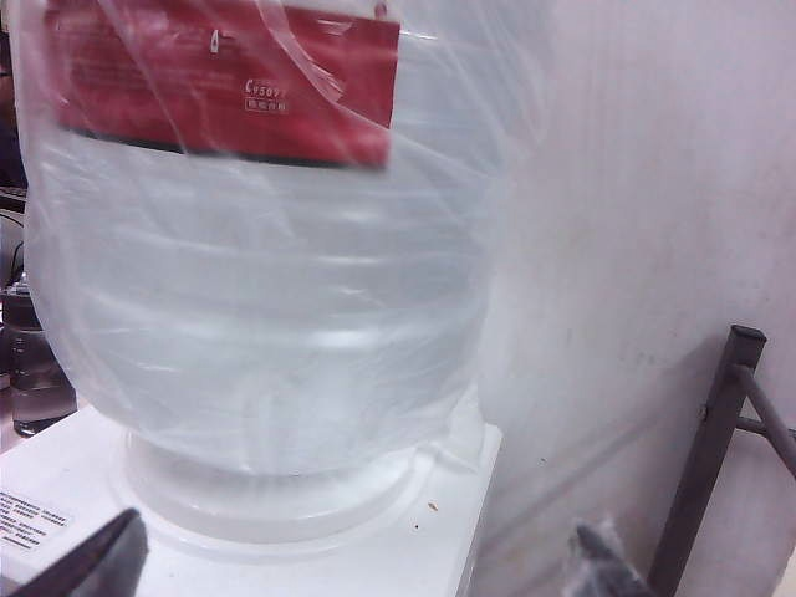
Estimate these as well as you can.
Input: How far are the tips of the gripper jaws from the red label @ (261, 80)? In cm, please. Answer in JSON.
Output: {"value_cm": 16.7}
